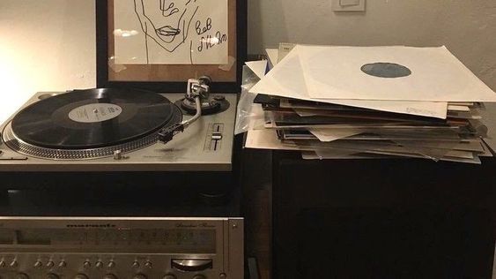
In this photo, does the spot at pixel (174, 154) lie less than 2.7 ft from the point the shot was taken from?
No.
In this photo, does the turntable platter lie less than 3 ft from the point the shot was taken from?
No.
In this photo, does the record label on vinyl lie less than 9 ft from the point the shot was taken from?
Yes.
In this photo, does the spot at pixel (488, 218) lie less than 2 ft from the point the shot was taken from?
No.
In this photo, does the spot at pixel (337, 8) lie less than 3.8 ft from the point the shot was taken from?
No.
